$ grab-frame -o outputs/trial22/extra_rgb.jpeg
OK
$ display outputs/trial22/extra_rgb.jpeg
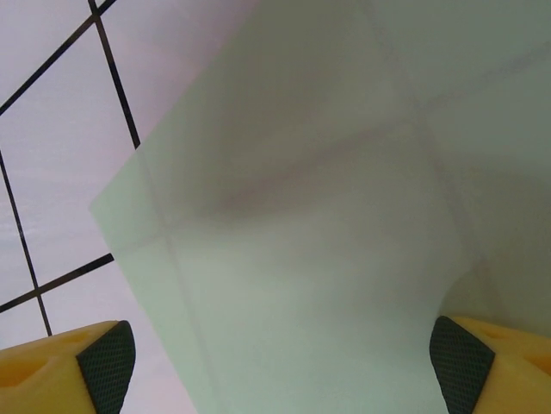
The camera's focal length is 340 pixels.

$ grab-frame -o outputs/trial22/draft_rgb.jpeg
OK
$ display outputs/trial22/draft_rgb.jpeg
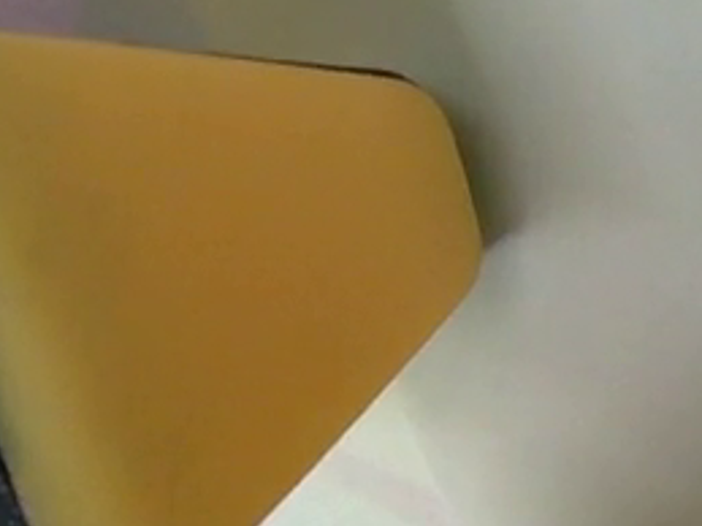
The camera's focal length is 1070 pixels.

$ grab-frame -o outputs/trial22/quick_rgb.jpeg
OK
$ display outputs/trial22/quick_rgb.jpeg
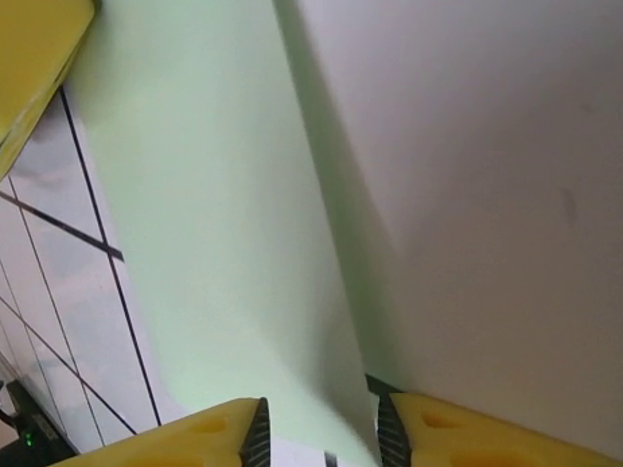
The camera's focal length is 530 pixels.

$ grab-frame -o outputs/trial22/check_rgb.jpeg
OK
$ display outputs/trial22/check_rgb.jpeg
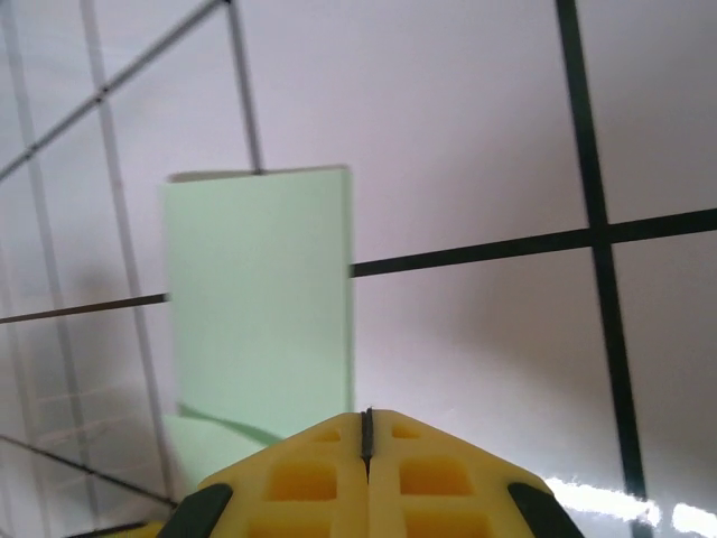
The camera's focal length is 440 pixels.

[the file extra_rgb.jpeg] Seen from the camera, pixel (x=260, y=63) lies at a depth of 11 cm.
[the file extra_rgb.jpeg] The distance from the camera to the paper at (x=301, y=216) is 11 cm.
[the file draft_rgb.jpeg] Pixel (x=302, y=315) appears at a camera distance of 7 cm.
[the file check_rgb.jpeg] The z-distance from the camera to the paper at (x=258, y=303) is 16 cm.
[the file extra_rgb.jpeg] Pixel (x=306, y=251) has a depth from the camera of 11 cm.
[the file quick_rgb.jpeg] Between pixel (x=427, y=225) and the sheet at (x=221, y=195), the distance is 5 cm.
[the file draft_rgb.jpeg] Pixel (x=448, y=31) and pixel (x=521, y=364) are 3 cm apart.
